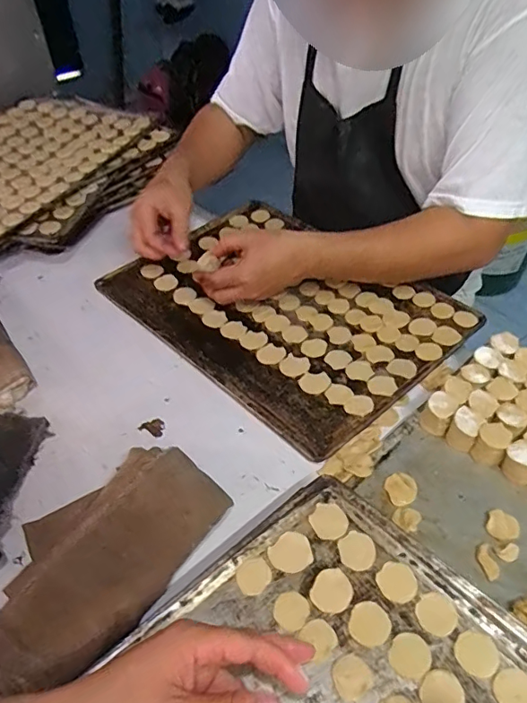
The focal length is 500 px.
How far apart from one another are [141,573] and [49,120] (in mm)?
922

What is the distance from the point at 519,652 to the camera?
342 millimetres

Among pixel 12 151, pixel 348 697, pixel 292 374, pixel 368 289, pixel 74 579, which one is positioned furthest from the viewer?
pixel 12 151

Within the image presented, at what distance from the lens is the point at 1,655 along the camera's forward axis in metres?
0.36

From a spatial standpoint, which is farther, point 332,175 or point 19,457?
point 332,175

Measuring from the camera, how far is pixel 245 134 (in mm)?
920

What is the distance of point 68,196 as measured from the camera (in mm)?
848

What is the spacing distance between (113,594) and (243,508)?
0.14 m

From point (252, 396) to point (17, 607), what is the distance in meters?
0.32

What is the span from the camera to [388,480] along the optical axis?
50.2 centimetres

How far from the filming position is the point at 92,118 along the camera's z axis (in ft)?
3.48

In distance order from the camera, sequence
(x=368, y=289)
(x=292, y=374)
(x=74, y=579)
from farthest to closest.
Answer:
1. (x=368, y=289)
2. (x=292, y=374)
3. (x=74, y=579)

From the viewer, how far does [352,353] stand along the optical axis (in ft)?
2.12

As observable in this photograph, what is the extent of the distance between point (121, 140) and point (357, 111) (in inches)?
18.33

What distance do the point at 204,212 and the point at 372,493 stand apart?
0.60 metres

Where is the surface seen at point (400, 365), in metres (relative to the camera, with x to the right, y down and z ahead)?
(0.169, 0.023, 0.622)

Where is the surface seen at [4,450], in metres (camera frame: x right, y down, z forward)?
(-0.274, 0.110, 0.526)

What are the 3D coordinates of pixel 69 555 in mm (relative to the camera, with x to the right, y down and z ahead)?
(-171, 182, 420)

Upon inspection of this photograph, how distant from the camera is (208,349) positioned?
656mm

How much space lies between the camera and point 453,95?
0.65 m

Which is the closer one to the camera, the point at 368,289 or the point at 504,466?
the point at 504,466

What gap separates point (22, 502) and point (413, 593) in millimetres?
387
